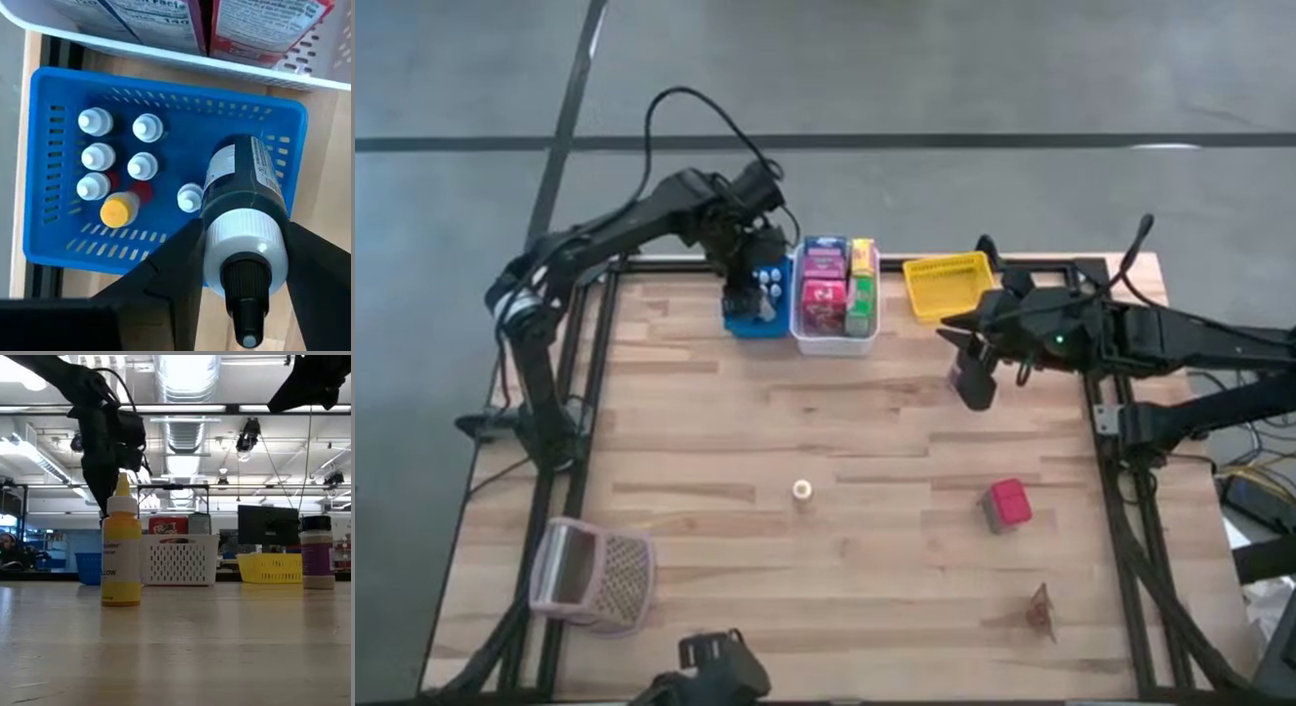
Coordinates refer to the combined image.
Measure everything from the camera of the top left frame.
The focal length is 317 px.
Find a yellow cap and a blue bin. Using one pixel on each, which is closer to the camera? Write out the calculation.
Yellow cap: at (119, 209), depth: about 17.1 cm
Blue bin: at (56, 155), depth: about 19.4 cm
Compare the depths: 17.1 < 19.4
Closer to the camera: yellow cap
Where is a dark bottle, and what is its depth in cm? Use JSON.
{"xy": [239, 180], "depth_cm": 11.9}
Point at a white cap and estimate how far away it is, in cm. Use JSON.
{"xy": [240, 234], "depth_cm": 9.5}
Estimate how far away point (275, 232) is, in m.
0.098
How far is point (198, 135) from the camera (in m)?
0.227
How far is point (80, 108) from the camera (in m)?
0.204
